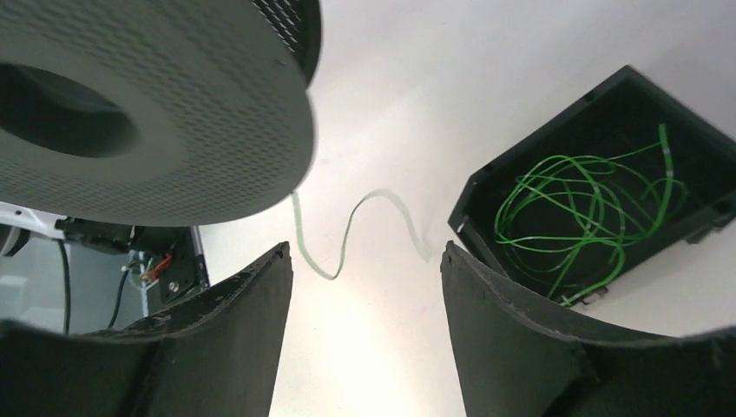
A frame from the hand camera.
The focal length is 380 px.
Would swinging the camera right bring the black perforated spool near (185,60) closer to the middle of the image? no
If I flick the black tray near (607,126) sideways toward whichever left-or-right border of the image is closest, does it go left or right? right
